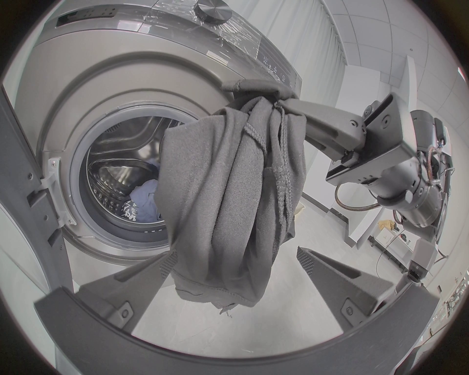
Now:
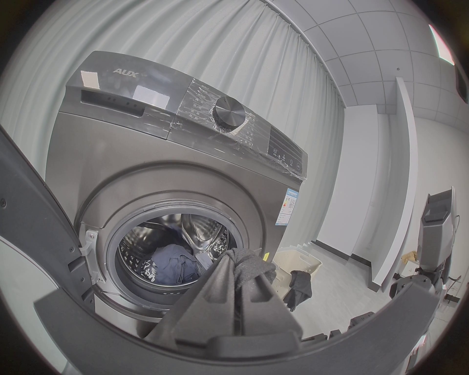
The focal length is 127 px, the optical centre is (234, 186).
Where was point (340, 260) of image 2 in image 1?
[319, 212]
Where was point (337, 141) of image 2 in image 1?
[333, 95]
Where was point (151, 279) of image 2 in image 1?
[131, 220]
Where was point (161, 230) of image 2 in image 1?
[141, 168]
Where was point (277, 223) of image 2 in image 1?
hidden
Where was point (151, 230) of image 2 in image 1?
[130, 169]
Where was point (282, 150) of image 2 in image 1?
[274, 62]
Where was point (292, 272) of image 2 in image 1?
hidden
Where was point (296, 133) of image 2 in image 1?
hidden
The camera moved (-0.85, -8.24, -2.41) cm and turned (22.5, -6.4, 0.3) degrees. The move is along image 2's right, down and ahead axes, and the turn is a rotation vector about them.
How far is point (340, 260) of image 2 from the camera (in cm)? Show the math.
Match in image 1: (319, 212)
Lens distortion: too large to triangulate
Estimated depth ≈ 146.2 cm
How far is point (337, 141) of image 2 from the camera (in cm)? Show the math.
Match in image 1: (333, 95)
Lens distortion: too large to triangulate
Estimated depth ≈ 176.8 cm
